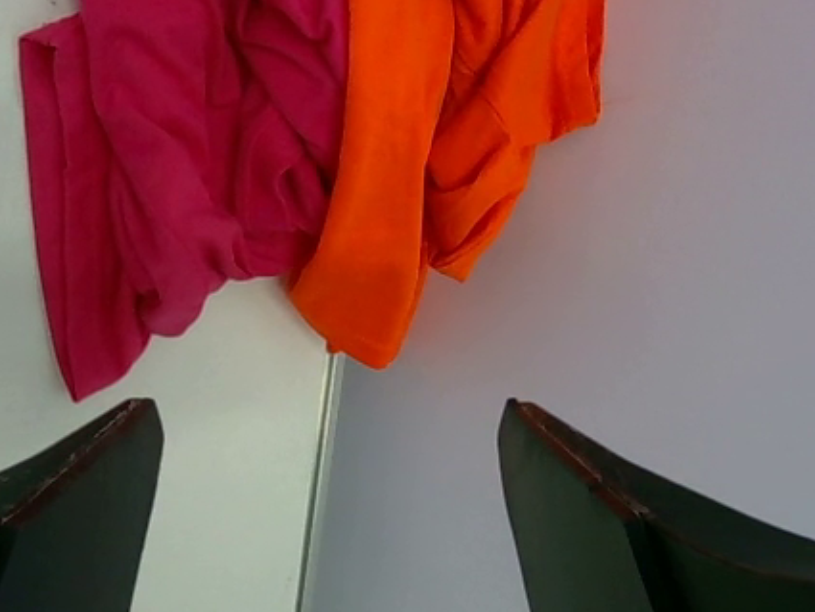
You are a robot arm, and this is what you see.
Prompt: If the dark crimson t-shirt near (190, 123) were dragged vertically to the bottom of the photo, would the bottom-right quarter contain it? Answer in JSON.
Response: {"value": "no"}

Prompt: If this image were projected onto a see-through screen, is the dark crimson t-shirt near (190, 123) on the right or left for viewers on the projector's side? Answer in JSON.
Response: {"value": "left"}

